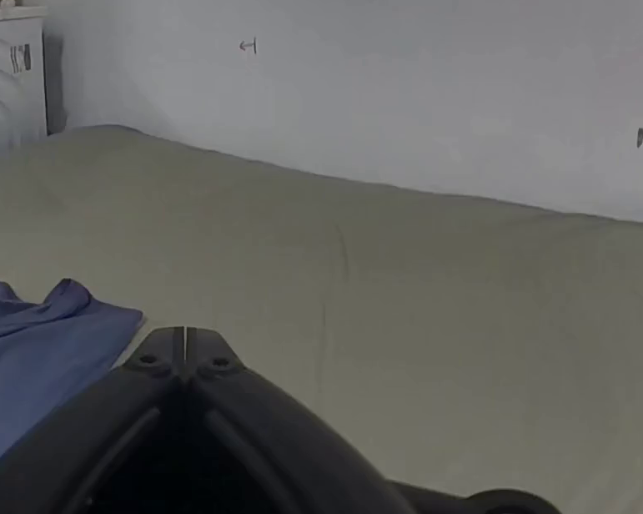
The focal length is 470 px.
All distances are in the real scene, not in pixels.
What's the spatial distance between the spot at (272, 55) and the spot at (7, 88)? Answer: ~0.706 m
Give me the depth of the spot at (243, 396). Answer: ~0.086 m
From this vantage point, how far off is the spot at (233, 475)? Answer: ~0.083 m
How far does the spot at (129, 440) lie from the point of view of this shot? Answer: ~0.074 m
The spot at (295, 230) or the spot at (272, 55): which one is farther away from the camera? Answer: The spot at (272, 55)
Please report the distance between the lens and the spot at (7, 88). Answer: ~0.972 m
